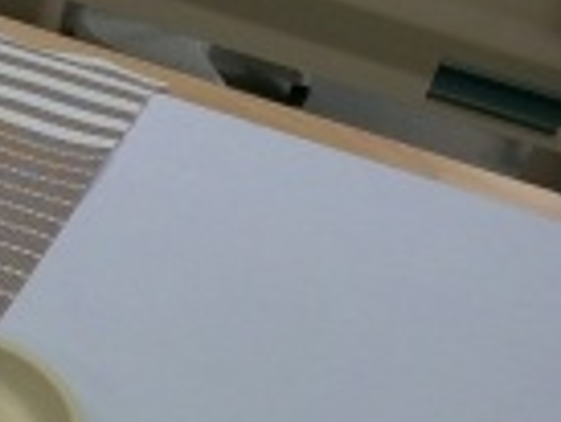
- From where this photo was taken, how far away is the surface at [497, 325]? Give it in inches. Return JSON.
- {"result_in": 13.5}
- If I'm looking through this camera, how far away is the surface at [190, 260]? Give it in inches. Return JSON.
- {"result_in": 12.4}
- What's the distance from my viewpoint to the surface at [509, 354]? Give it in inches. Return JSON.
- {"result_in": 13.0}
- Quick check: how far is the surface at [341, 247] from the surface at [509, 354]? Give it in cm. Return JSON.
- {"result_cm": 7.2}
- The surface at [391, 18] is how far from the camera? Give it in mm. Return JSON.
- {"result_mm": 1445}
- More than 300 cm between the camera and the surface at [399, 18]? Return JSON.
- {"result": false}
